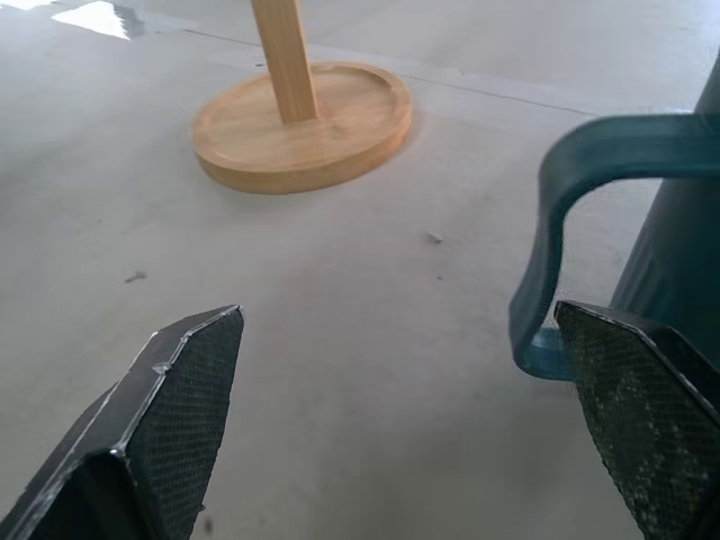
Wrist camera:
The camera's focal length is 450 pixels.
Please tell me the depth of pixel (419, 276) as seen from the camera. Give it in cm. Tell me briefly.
Roughly 16.7 cm.

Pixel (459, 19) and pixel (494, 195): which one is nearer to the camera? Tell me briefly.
Going with pixel (494, 195).

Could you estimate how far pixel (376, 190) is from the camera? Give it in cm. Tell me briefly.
About 20.7 cm.

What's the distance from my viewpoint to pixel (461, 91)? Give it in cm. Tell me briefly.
25.9 cm from the camera.

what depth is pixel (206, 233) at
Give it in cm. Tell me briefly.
Its depth is about 20.2 cm.

